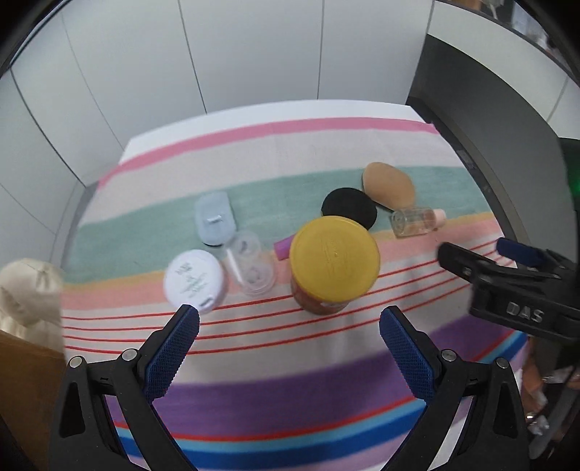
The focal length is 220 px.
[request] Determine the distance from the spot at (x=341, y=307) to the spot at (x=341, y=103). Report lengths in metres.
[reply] 0.330
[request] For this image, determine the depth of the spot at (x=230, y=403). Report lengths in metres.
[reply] 0.141
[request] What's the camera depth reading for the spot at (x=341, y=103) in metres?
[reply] 0.315
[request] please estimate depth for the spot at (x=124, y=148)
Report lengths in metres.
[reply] 0.779
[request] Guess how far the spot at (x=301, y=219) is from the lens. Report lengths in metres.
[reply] 0.213
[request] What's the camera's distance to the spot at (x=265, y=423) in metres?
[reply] 0.134
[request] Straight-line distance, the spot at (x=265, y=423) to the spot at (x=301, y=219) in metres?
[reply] 0.186
